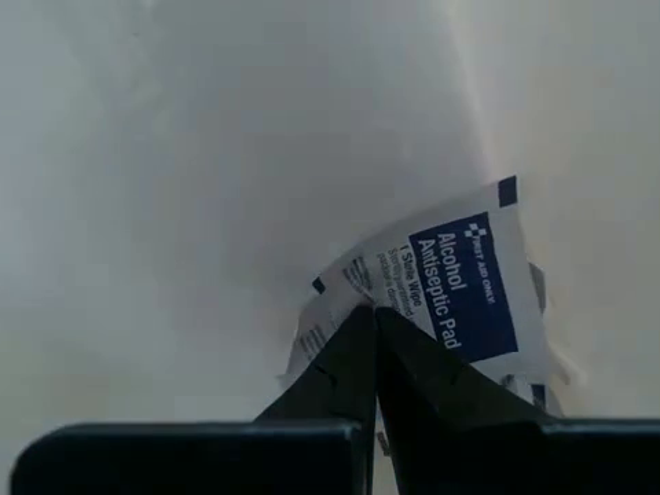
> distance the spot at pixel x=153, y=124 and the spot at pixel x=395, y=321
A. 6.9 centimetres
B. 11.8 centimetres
A
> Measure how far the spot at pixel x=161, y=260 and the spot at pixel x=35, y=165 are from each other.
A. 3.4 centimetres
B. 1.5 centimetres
A
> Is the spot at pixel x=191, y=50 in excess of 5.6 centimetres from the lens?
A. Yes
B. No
A
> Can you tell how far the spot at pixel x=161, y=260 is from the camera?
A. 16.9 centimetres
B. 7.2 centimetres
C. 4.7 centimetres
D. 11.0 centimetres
D
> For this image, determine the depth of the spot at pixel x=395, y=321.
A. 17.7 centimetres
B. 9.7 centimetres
B
